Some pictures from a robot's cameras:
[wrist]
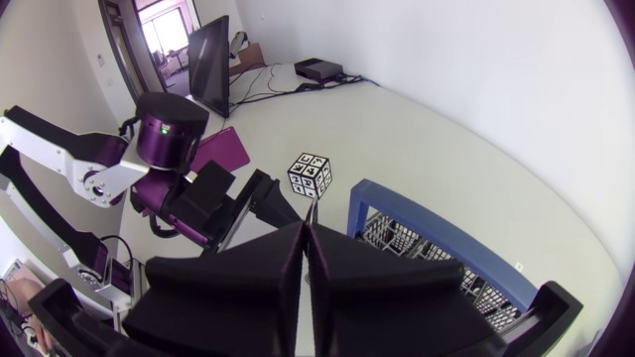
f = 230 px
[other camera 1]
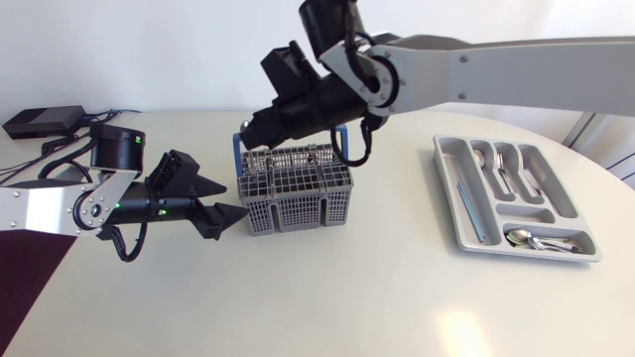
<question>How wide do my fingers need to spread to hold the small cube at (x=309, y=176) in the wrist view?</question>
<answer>9.1 centimetres</answer>
